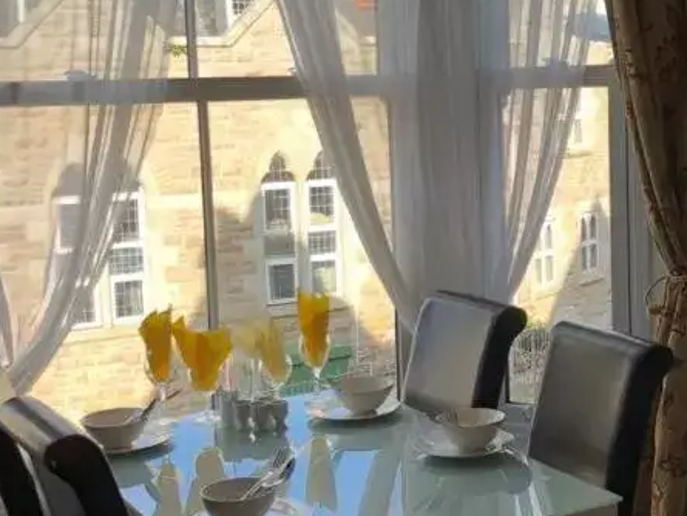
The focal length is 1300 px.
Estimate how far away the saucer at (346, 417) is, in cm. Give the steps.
Edges: (307, 412), (400, 408)
True size ~ 21.7 cm
Size in the image = sqrt((400 - 307)**2 + (412 - 408)**2) = 93 px
Depth = focal length * true size / size in the image = 1300 * 21.7 / 93 = 303.3 cm
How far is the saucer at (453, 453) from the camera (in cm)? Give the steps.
Edges: (419, 448), (512, 445)
True size ~ 19.3 cm
Size in the image = sqrt((512 - 419)**2 + (448 - 445)**2) = 93 px
Depth = focal length * true size / size in the image = 1300 * 19.3 / 93 = 269.8 cm
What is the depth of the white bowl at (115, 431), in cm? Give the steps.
Edges: (82, 425), (148, 417)
True size ~ 14.3 cm
Size in the image = sqrt((148 - 82)**2 + (425 - 417)**2) = 66 px
Depth = focal length * true size / size in the image = 1300 * 14.3 / 66 = 281.7 cm
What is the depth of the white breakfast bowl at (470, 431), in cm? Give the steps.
Edges: (436, 420), (504, 420)
True size ~ 13.9 cm
Size in the image = 504 - 436 = 68 px
Depth = focal length * true size / size in the image = 1300 * 13.9 / 68 = 265.7 cm
